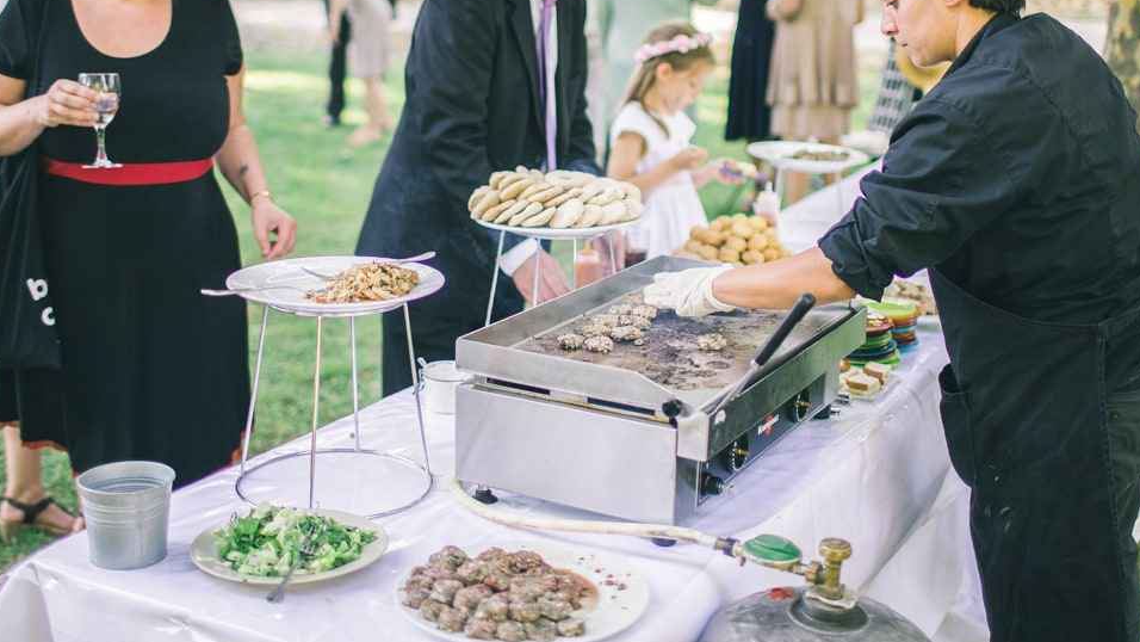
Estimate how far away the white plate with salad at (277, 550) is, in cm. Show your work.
Edge pixels: (190, 546), (387, 546)
Physical size ≈ 29.7 cm
Apparent size = 387 - 190 = 197 px
Focal length ≈ 1140 px
Depth = focal length · physical size / apparent size = 1140 · 29.7 / 197 = 171.9 cm
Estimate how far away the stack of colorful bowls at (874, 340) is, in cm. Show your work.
Edge pixels: (872, 312), (872, 362)
Physical size ≈ 11.7 cm
Apparent size = 362 - 312 = 50 px
Depth = focal length · physical size / apparent size = 1140 · 11.7 / 50 = 266.8 cm
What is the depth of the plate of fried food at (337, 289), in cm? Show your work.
Edge pixels: (201, 289), (443, 285)
Physical size ≈ 42.6 cm
Apparent size = √((443 - 201)² + (289 - 285)²) = 242 px
Depth = focal length · physical size / apparent size = 1140 · 42.6 / 242 = 200.7 cm
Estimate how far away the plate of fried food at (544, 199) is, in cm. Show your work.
Edge pixels: (469, 199), (643, 211)
Physical size ≈ 36.9 cm
Apparent size = √((643 - 469)² + (211 - 199)²) = 174 px
Depth = focal length · physical size / apparent size = 1140 · 36.9 / 174 = 241.8 cm
